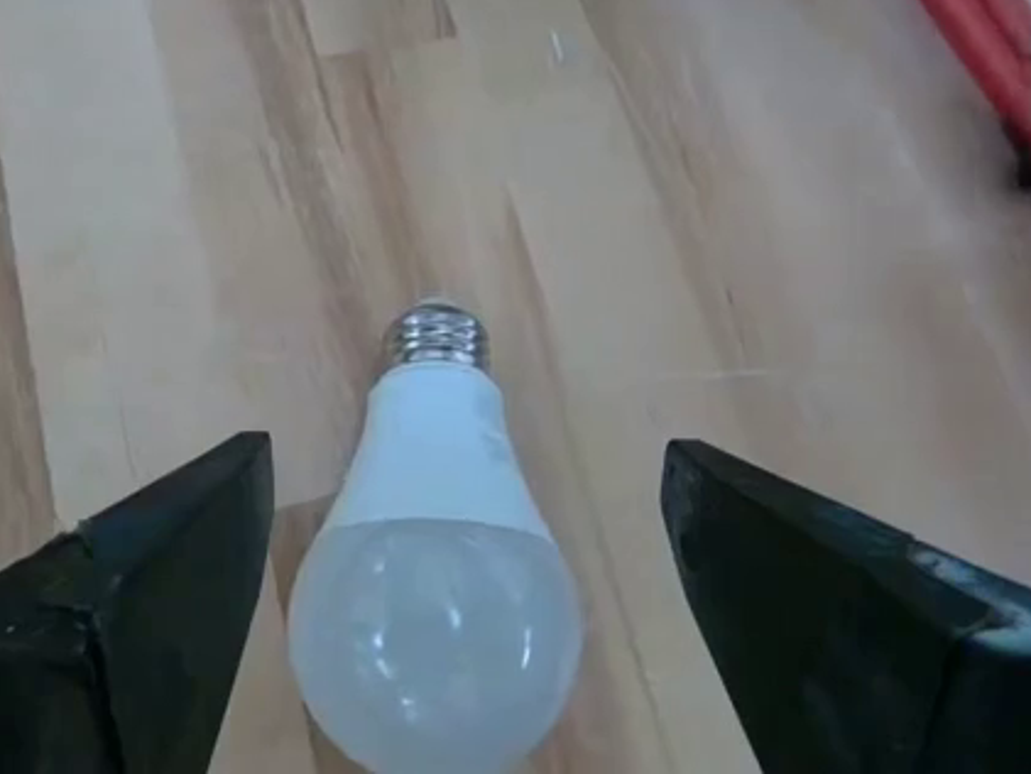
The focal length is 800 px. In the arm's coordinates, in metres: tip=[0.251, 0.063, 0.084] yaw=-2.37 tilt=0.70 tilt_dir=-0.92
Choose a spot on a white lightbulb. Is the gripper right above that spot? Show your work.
White lightbulb: pixel (437, 554)
Spot straight below the gripper: (434, 516)
Offset right in the image ≈ 0.000 m
Offset up in the image ≈ -0.007 m
Image right, in the arm's axes = (cos(yaw), sin(yaw)) = (cos(-2.37), sin(-2.37)) = (-0.717, -0.697)
Image up, in the arm's axes = (-sin(yaw), cos(yaw)) = (0.697, -0.717)
Move = offset right × image right + offset up × image up = 0.000 × (-0.717, -0.697) + (-0.007) × (0.697, -0.717) = (-0.005, 0.005) m
New position = tip + move = (0.251, 0.063) + (-0.005, 0.005) = (0.246, 0.068) m
Distance to move = √((-0.005)² + 0.005²) = 0.007 m
Lined up (within 0.02 m)? 0.007 < 0.02, so yes
